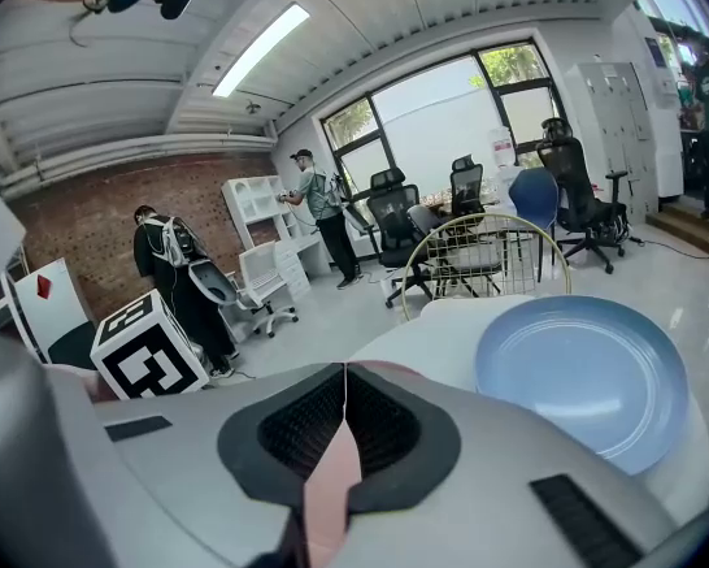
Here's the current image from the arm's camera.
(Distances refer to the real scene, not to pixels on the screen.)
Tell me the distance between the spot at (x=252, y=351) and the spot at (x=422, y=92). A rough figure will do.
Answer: About 12 ft apart.
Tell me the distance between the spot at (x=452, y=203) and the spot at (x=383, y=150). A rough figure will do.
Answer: About 4 ft apart.
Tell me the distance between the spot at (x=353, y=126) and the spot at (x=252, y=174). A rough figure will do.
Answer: About 6 ft apart.
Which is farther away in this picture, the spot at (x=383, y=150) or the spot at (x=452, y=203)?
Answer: The more distant is the spot at (x=383, y=150).
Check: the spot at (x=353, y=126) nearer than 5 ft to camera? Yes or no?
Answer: no
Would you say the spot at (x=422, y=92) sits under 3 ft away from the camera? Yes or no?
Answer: no
